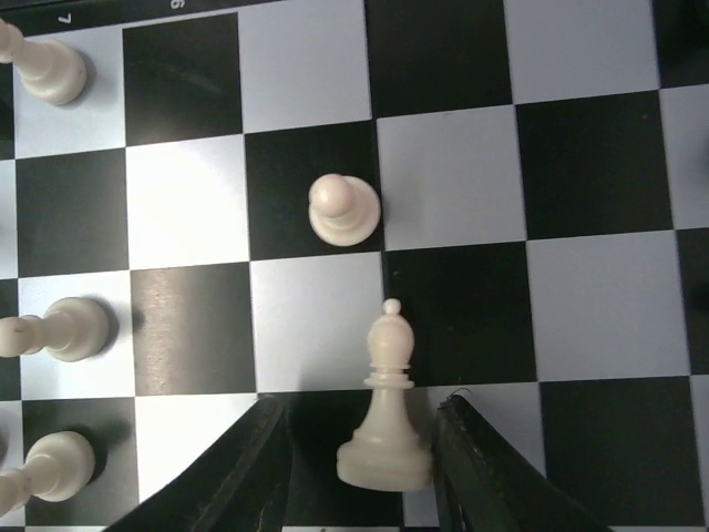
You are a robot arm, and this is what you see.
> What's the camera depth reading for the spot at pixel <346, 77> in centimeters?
I'd say 10.4 centimetres.
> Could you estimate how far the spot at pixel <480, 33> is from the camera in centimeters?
The spot at pixel <480, 33> sits about 10.1 centimetres away.
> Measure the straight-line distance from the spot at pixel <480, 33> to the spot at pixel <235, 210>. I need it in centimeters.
I'd say 7.2 centimetres.
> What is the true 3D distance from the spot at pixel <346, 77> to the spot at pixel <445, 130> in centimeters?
It comes to 2.7 centimetres.
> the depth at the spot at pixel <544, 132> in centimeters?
Roughly 9.8 centimetres from the viewpoint.
